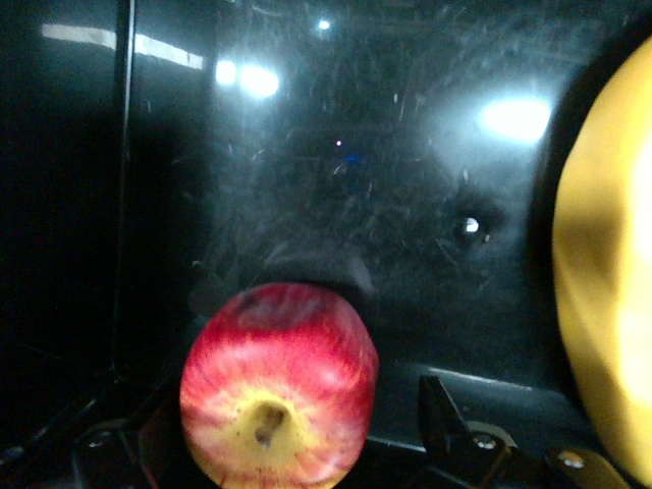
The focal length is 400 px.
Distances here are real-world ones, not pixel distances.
**Question:** Measure how far the point at (71, 280) and the point at (66, 336) are from each other.
**Answer:** 2.8 cm

**Question:** What distance is the point at (90, 129) from the camera at?
**Answer:** 15.7 cm

**Question:** Guess how far the point at (420, 196) is from the lens.
**Answer:** 15.9 cm

**Question:** Roughly how far is the point at (1, 282) from the point at (90, 129) in the actual scene?
**Answer:** 6.6 cm

**Question:** The point at (71, 280): less than 40 cm from camera? Yes or no?
**Answer:** yes

**Question:** Give me the depth of the point at (208, 51).
**Answer:** 15.4 cm

